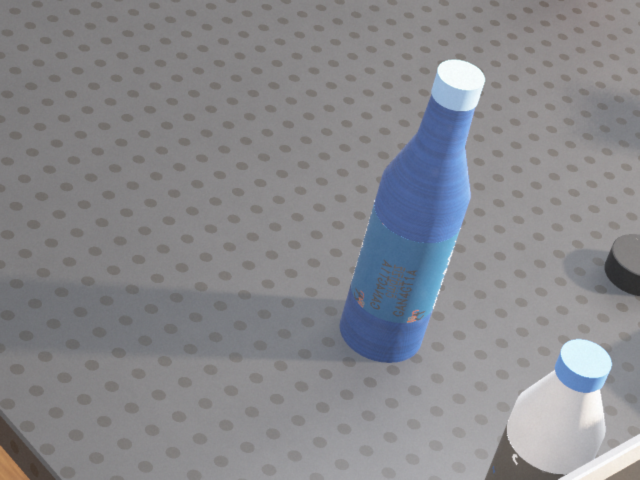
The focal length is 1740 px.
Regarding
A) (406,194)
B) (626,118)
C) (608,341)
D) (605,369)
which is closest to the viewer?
(605,369)

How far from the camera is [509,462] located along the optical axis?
1.042 meters

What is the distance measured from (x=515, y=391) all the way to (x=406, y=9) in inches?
17.96

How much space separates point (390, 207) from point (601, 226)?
0.299m

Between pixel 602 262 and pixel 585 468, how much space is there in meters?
0.459

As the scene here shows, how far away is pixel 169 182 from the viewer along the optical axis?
4.304 ft

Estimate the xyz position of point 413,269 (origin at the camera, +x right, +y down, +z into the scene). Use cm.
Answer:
(6.2, 2.0, 115.6)

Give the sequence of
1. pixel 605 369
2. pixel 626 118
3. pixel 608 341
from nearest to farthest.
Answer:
pixel 605 369 → pixel 608 341 → pixel 626 118

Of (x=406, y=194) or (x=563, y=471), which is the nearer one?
(x=563, y=471)

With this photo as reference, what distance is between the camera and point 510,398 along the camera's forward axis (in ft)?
3.982

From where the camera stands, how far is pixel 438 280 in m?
1.177

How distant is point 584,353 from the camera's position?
1.005m

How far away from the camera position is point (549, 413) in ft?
3.321

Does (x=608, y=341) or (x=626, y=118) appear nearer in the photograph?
(x=608, y=341)

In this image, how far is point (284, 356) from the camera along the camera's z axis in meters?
1.201

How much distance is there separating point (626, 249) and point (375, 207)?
263 millimetres

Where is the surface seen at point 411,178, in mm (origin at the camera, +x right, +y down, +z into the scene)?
(59, -40, 1119)

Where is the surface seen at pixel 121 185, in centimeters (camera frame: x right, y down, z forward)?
(-14.8, -4.1, 129.9)

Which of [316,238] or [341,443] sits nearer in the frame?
[341,443]

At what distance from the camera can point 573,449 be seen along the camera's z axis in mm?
1016

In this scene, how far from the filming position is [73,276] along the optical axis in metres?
1.218

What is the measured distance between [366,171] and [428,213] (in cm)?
24.9

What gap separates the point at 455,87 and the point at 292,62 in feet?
1.310
